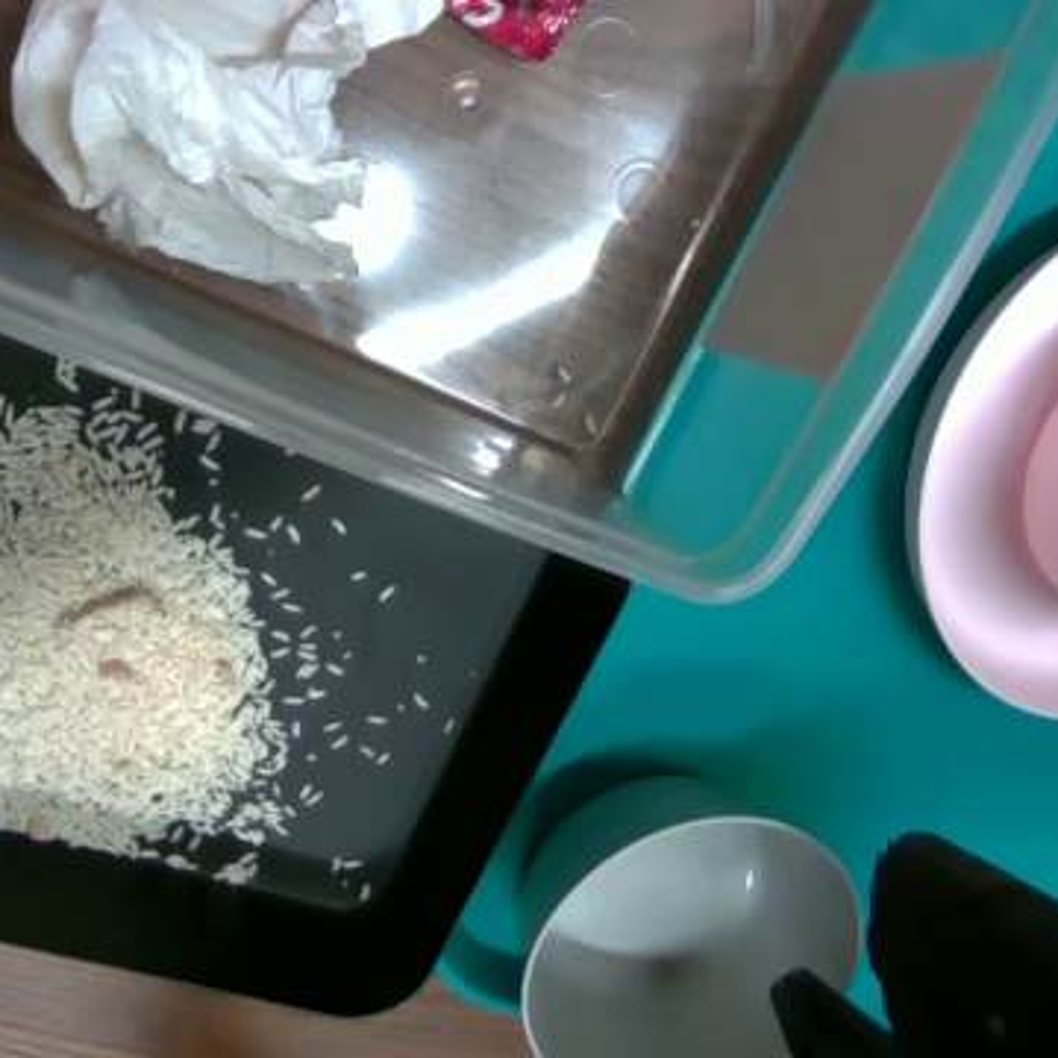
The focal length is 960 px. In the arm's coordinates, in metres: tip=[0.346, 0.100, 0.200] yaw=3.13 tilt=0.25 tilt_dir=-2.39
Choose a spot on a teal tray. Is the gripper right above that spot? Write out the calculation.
Teal tray: at (792, 692)
Going straight down, the gripper lands at: (295, 456)
Gap right in the picture ≈ 0.177 m
Gap up in the picture ≈ -0.092 m
Picture right, in the arm's axes = (cos(yaw), sin(yaw)) = (cos(3.13), sin(3.13)) = (-1.000, 0.012)
Picture up, in the arm's axes = (-sin(yaw), cos(yaw)) = (-0.012, -1.000)
Move = gap right · picture right + gap up · picture up = 0.177 · (-1.000, 0.012) + (-0.092) · (-0.012, -1.000) = (-0.176, 0.094) m
Target = tip + move = (0.346, 0.100) + (-0.176, 0.094) = (0.170, 0.194) m
Length of the move = √((-0.176)² + 0.094²) = 0.200 m
Lined up (within 0.02 m)? 0.200 ≥ 0.02, so no
